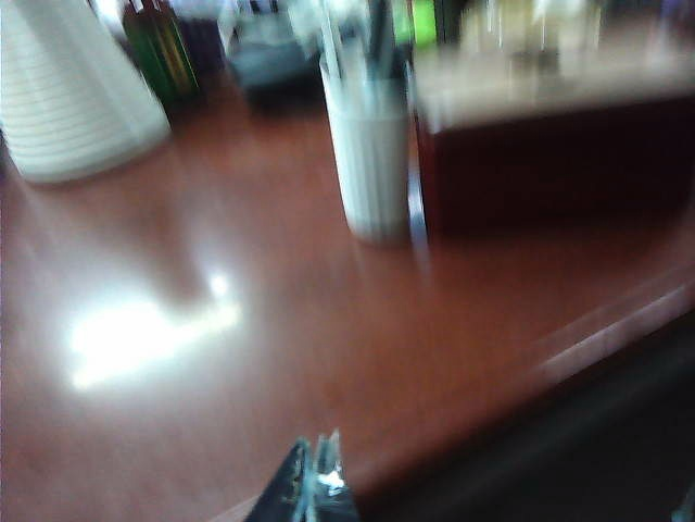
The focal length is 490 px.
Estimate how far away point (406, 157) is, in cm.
30.4
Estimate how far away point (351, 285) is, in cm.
30.7
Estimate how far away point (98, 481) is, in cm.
22.8
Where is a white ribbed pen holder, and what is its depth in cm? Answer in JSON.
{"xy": [367, 109], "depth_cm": 28.2}
